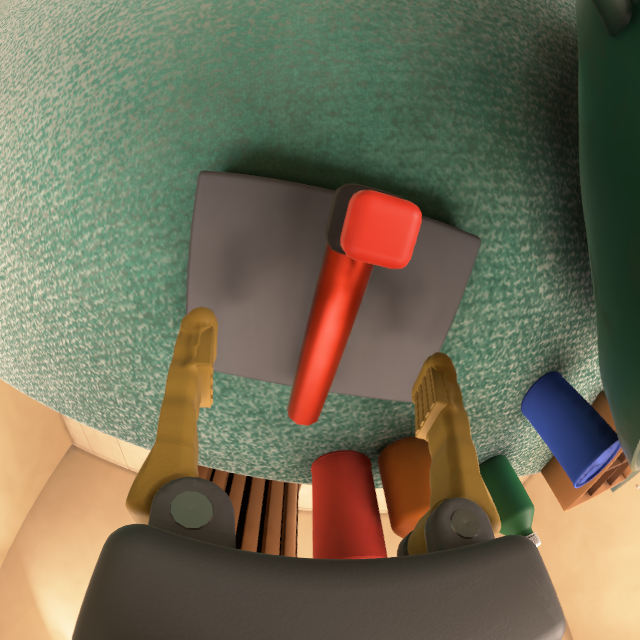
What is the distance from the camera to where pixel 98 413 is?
0.754 ft

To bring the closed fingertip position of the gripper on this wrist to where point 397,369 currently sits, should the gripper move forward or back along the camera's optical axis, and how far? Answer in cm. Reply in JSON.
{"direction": "forward", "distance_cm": 3.7}

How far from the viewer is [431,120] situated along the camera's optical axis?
13.4 centimetres

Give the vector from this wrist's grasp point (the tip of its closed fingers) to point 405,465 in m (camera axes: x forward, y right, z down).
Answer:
(0.077, 0.073, 0.108)

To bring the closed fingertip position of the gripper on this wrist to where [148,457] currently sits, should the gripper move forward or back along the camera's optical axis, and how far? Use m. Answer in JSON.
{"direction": "back", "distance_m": 0.081}

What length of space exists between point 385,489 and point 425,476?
4.0cm

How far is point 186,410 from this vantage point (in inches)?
2.81

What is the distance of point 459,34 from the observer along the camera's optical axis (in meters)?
0.102

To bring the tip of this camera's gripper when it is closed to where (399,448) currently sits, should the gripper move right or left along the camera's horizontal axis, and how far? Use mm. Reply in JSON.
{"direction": "right", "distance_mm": 71}

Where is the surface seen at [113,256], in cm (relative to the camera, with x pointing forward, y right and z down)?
(16.3, -15.1, -4.7)

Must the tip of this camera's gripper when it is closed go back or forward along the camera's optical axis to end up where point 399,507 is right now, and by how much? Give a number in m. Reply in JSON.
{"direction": "forward", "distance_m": 0.048}

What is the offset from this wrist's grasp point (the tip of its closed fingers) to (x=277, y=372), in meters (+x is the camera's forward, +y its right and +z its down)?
(0.035, -0.027, 0.015)

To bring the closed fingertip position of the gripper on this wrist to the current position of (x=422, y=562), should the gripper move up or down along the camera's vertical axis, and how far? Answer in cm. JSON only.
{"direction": "down", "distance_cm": 2.5}

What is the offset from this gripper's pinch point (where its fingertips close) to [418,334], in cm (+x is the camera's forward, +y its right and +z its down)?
(2.7, 5.8, -0.9)

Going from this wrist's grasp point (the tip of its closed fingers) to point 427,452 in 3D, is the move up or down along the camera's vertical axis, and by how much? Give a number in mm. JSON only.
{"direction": "down", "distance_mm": 102}

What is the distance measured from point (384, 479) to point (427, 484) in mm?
45

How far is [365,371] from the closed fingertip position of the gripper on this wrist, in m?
0.048

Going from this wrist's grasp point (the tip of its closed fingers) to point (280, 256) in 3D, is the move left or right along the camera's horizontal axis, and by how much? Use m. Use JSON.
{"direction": "left", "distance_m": 0.021}

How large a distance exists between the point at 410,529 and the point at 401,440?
8.6 cm

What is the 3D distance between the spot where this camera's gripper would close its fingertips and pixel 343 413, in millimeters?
111
